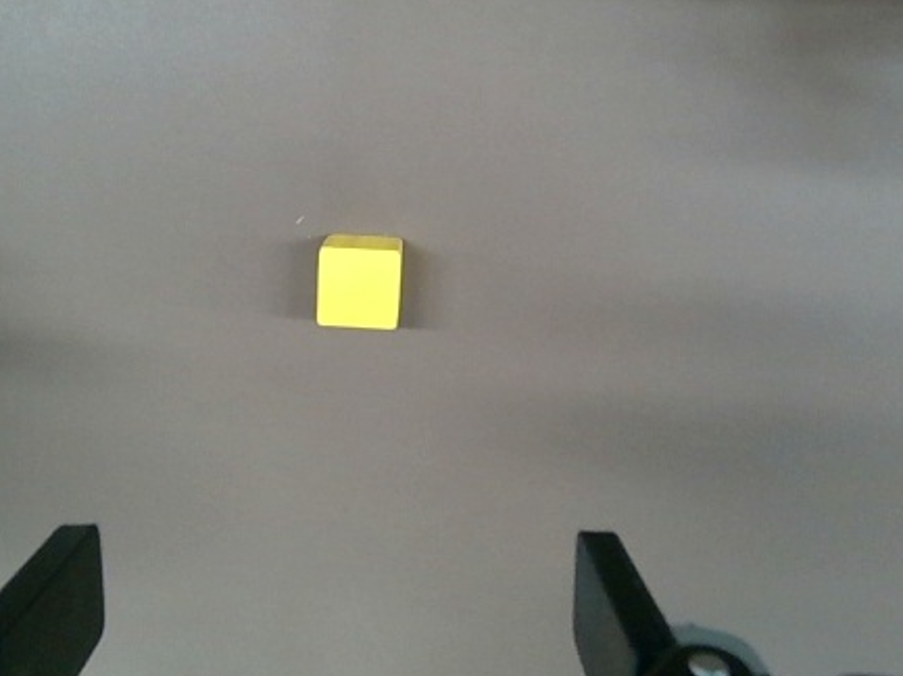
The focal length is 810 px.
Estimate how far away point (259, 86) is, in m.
0.515
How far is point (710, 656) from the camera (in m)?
0.107
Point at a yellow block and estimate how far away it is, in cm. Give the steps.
Pixel: (359, 282)
Edges: (315, 279), (403, 283)
Size in pixels = √((403 − 315)² + (283 − 279)²) = 88 px
Physical size ≈ 5.3 cm
Distance from the camera = focal length × physical size / size in pixels = 810 × 5.3 / 88 = 48.8 cm
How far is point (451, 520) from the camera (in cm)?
57.1
